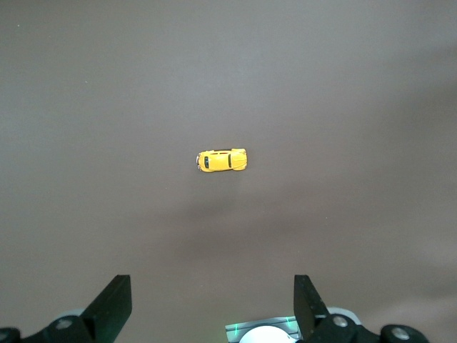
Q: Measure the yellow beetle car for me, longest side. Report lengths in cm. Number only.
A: 10.9
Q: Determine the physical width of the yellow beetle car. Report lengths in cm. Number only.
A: 4.4
